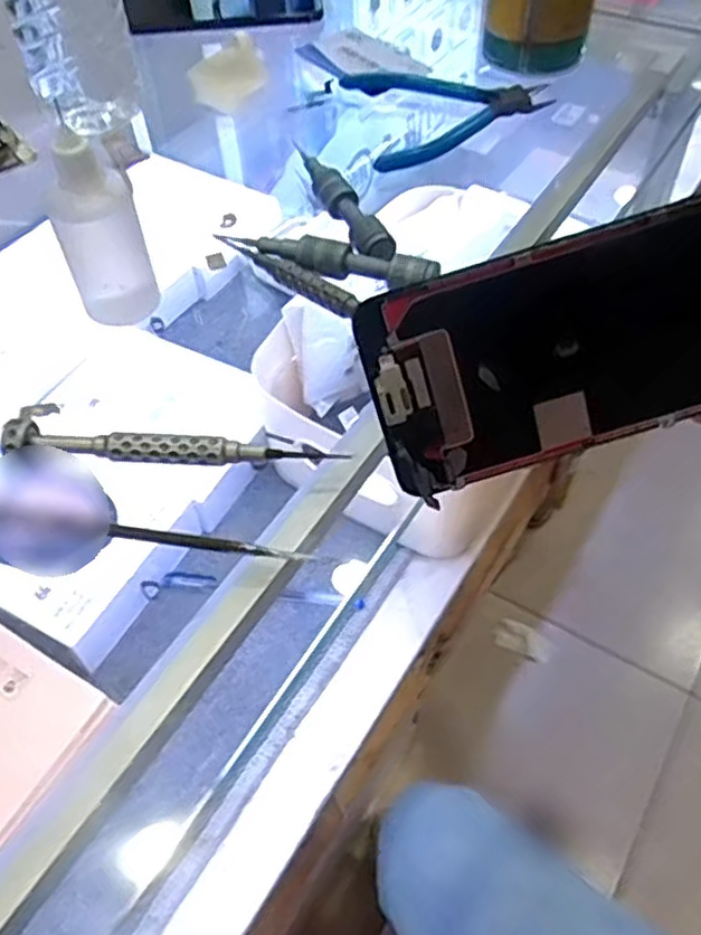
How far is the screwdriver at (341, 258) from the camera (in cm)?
34.9
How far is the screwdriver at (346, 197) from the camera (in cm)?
37.6
